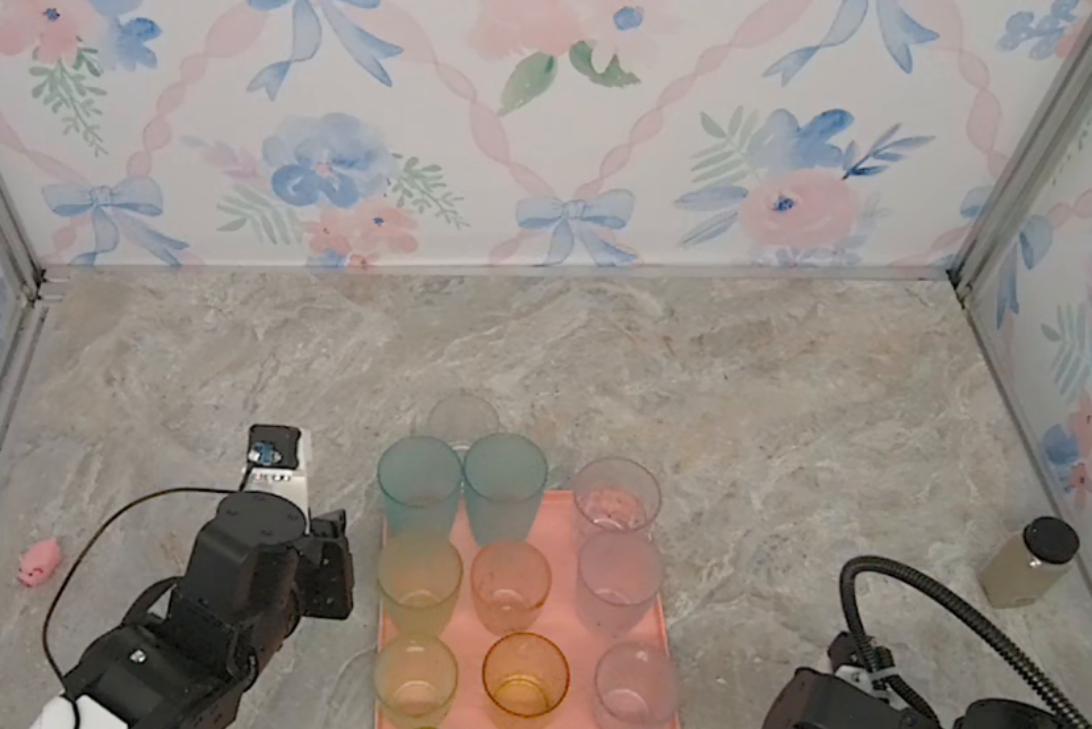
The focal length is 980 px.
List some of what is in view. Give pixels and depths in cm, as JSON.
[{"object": "yellow glass cup", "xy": [527, 676], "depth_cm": 89.4}, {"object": "tall teal textured cup", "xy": [416, 479], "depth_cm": 91.8}, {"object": "pink toy pig", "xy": [36, 566], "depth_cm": 95.6}, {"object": "jar with black lid", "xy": [1053, 539], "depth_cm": 89.4}]
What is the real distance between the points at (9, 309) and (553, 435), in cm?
72.3
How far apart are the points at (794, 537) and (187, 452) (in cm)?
64.9
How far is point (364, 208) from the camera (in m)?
1.213
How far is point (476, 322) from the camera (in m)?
1.206
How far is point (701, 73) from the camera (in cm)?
108.0
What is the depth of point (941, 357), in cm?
117.2
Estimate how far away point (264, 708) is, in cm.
89.4
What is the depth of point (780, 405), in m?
1.124
